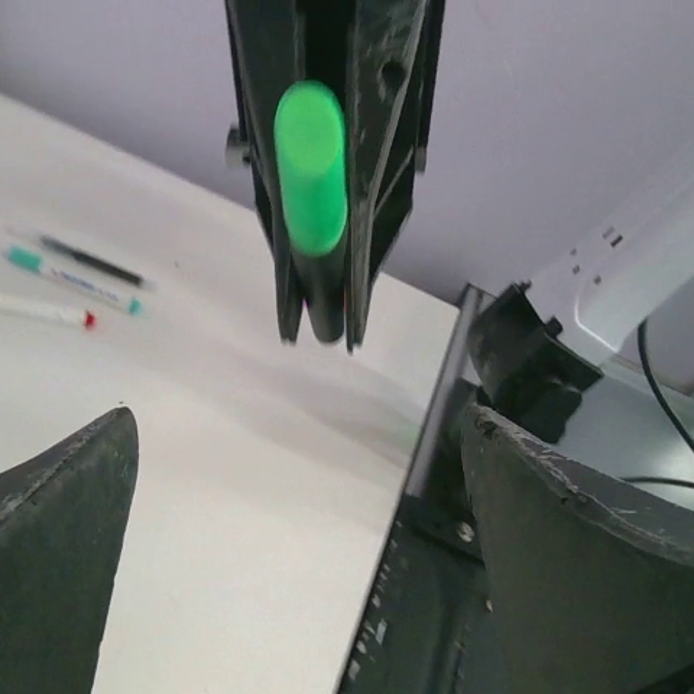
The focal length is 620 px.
Jaw opening for the bright green cap at column 310, row 129 (cm)?
Just about 1.5 cm.
longest dimension the bright green cap at column 310, row 129
(Unit: cm)
About 4.4 cm.
How far off is the bright green cap at column 310, row 129 from whoever took this picture (cm)?
Roughly 13.8 cm from the viewpoint.
For the log: distance between the bright green cap at column 310, row 129 and the teal-ended white pen at column 25, row 259 (cm)?
Approximately 46.9 cm.
Camera-to-teal-ended white pen at column 25, row 259 range (cm)?
Roughly 53.6 cm.
